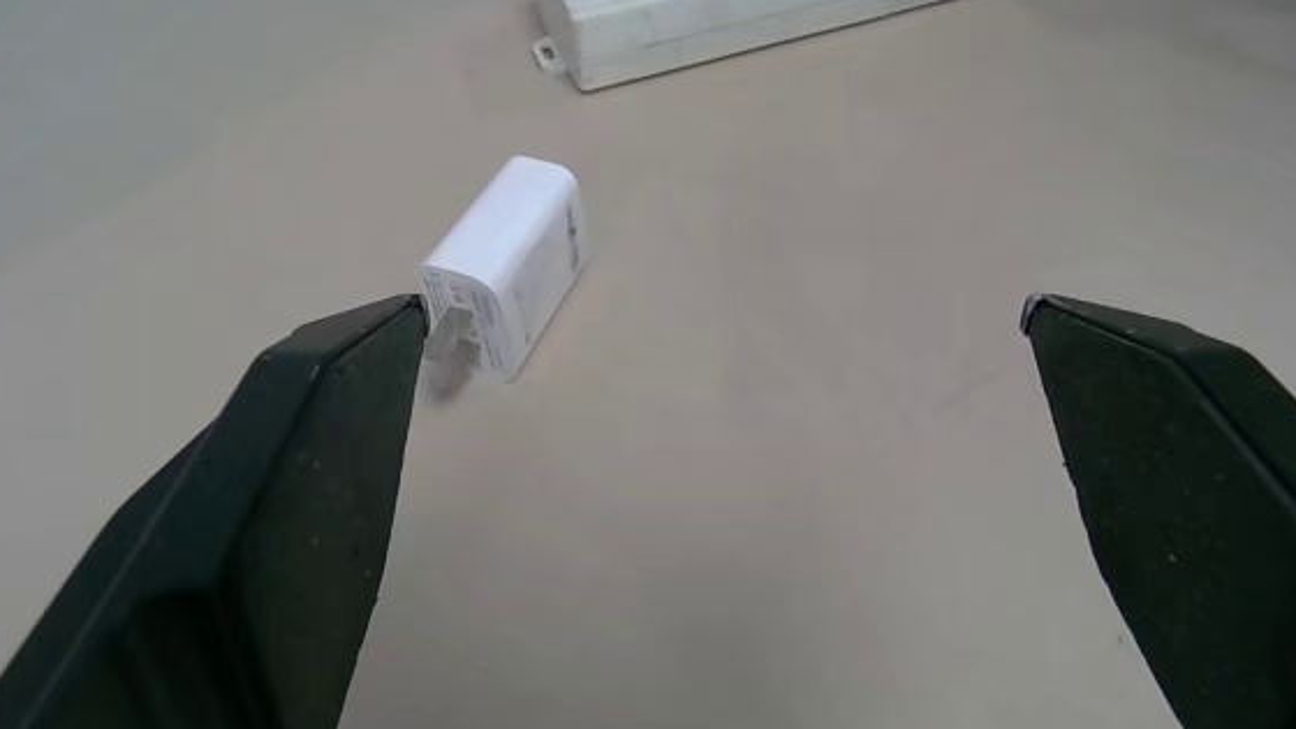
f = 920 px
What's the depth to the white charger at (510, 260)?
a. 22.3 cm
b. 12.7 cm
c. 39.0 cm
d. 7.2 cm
a
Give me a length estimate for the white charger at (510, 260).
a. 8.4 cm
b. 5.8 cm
b
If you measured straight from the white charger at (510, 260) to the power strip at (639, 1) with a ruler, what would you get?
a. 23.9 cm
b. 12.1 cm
b
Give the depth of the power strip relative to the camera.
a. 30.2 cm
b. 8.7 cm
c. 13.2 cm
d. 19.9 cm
a
